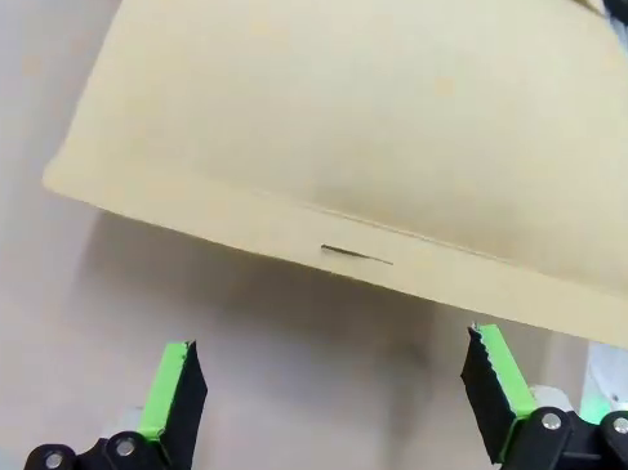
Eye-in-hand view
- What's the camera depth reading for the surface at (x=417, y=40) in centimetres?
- 18.4 cm
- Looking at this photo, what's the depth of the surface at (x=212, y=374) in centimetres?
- 20.9 cm
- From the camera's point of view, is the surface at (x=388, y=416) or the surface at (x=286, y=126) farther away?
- the surface at (x=388, y=416)
